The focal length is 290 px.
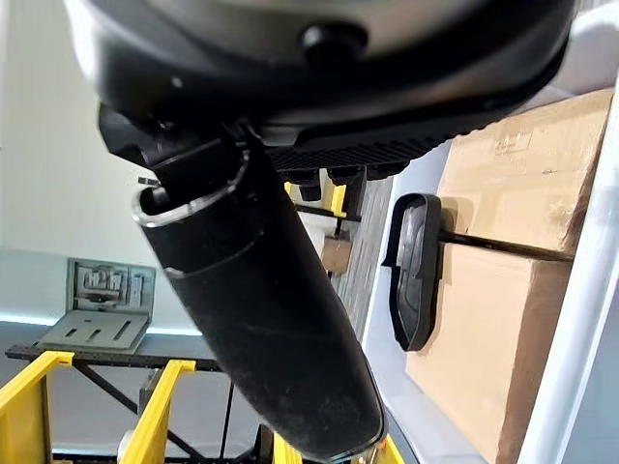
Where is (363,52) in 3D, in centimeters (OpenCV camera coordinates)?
(0.9, -3.1, 4.8)

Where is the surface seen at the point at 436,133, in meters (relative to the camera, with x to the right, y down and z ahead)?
(0.030, -0.025, 0.068)

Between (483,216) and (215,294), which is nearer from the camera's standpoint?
(215,294)

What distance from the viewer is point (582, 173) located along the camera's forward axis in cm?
33.6

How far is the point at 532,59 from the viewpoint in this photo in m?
0.051

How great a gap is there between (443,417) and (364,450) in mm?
529

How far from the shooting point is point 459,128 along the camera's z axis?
6.6 centimetres

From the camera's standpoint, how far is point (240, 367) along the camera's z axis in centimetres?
7.1

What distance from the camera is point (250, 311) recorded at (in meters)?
0.065

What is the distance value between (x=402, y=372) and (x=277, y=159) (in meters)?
0.652

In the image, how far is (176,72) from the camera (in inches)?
1.83

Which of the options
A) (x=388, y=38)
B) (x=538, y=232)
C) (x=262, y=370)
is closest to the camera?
(x=388, y=38)

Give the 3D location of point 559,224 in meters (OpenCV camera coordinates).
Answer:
(0.306, -0.020, 0.355)

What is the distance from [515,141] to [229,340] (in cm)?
51.8

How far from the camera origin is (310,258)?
2.82 inches

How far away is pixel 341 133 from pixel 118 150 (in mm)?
45

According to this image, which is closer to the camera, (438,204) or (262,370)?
(262,370)

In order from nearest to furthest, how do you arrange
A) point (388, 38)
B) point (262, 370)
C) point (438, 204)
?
point (388, 38) → point (262, 370) → point (438, 204)

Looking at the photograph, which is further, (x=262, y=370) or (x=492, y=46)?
(x=262, y=370)

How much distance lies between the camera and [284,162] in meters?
0.078

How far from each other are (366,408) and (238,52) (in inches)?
3.51

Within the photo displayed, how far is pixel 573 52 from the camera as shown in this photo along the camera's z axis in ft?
0.897
